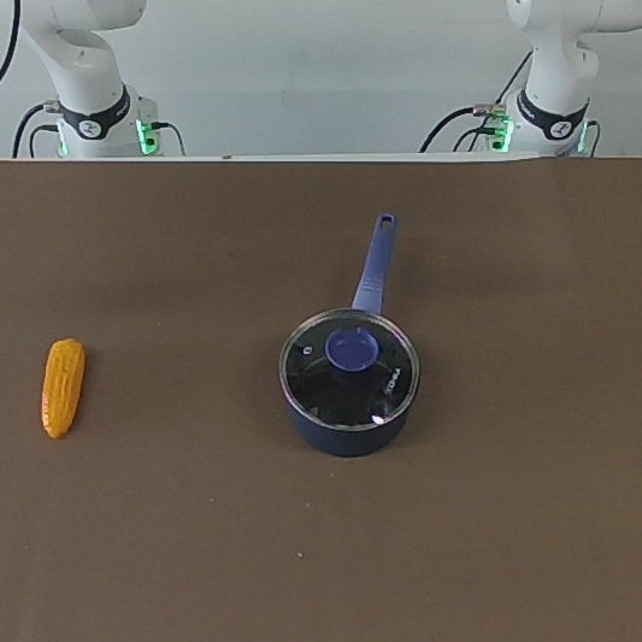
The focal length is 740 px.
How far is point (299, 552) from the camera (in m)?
0.863
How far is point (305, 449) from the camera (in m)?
0.938
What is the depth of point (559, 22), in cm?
113.8
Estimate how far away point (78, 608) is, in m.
0.821
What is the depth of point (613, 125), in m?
2.049
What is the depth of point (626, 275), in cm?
110.8
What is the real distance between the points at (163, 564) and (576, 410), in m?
0.557
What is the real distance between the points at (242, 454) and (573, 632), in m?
0.432
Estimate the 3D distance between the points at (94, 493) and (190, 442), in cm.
12.9
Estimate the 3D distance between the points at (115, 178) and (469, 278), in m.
0.596
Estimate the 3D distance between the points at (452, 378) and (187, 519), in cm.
39.1
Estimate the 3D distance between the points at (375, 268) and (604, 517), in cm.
42.0
